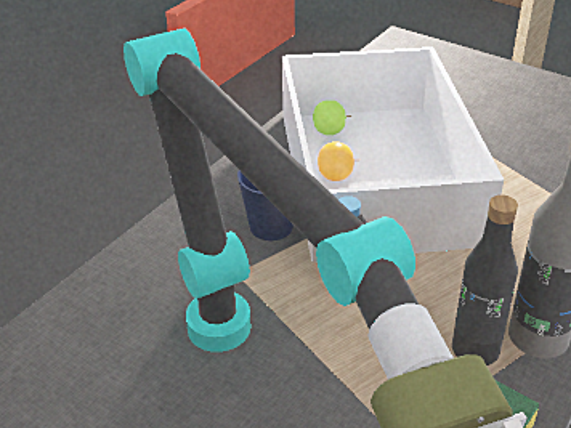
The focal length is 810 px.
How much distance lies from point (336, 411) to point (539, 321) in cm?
26.4

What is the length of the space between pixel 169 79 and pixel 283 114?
1.919 ft

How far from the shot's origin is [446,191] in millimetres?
1083

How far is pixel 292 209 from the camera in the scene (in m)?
0.747

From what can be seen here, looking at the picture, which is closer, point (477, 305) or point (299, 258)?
point (477, 305)

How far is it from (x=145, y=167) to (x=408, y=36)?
141.6cm

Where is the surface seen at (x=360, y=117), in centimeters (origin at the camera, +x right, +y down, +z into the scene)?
(13.1, -16.9, 141.7)

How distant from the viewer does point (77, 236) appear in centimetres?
257.0

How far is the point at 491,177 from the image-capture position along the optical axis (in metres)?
1.086

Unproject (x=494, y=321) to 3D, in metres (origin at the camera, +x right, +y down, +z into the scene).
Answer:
(0.243, 0.125, 0.940)

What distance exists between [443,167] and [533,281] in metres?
0.395

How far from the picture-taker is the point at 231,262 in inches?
37.38

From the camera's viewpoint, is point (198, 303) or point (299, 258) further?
point (299, 258)

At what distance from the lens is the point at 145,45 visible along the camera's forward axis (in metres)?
0.865

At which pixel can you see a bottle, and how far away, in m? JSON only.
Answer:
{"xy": [488, 286], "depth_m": 0.905}

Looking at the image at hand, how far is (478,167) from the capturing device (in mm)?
1158

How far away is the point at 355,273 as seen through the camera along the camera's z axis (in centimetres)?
68.6
